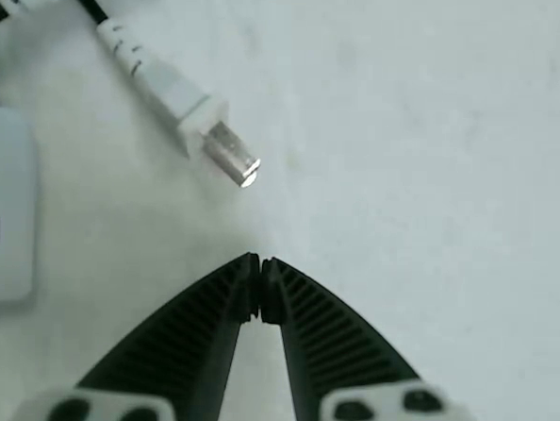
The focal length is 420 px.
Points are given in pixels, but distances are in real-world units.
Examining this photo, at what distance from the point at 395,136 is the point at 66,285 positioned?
0.342 ft

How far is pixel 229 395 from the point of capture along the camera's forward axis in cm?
13.5

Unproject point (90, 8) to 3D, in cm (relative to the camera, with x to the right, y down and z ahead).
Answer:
(-4.6, -4.9, 10.6)

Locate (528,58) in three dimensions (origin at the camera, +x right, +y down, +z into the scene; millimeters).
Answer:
(70, -43, 120)

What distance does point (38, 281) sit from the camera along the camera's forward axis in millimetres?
124

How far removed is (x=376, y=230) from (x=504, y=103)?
0.051m

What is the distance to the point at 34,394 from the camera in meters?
0.131

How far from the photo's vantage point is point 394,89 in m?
0.119

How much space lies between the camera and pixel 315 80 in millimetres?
117

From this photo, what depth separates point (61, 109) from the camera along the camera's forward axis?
11.5 centimetres

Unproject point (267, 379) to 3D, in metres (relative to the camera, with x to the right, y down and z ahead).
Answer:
(-0.004, 0.054, 0.135)

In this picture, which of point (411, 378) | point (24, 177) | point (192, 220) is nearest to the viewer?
point (411, 378)

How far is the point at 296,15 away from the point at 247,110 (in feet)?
0.092

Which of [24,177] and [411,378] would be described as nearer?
[411,378]

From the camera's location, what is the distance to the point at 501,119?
0.402 feet

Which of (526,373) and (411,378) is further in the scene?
(526,373)

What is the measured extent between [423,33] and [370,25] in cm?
1.5

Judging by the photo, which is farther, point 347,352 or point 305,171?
point 305,171

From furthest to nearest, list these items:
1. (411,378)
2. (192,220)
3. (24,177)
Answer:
(192,220) > (24,177) > (411,378)

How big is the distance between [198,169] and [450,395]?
109mm

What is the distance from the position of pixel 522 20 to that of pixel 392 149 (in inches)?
1.96

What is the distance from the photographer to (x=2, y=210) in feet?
0.330

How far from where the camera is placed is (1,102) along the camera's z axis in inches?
4.47
